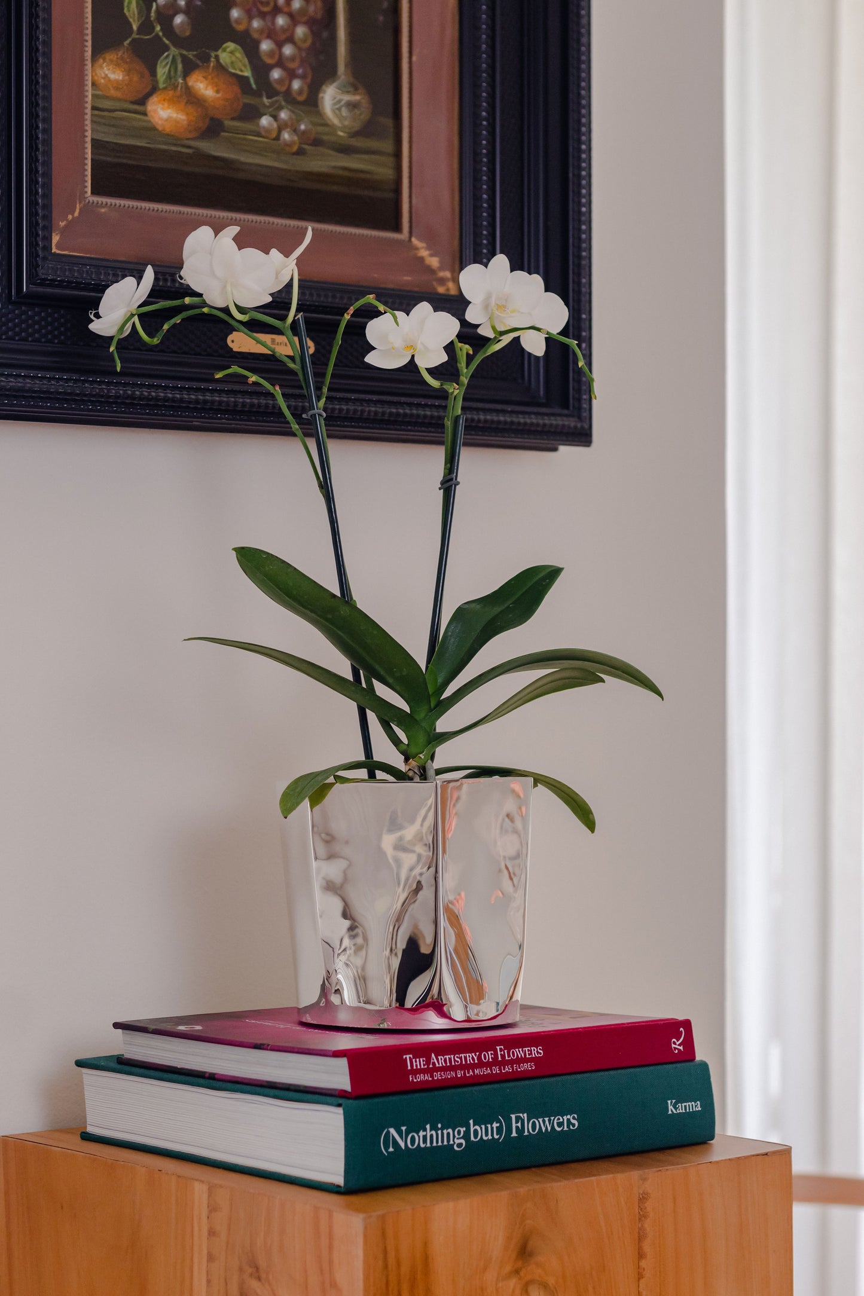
> how wide is the silver-plated planter at x=409, y=902, more than 0.1 m?
yes
> width of the orchid plant at x=328, y=610 (m)? Number only.
0.29
> Estimate the physical length of the orchid plant at x=328, y=610 from the picture. Report lengths in m. Number only.
0.44
> Need the small nameplate on frame at x=267, y=338's length. Report lengths in m. Number only.
0.06
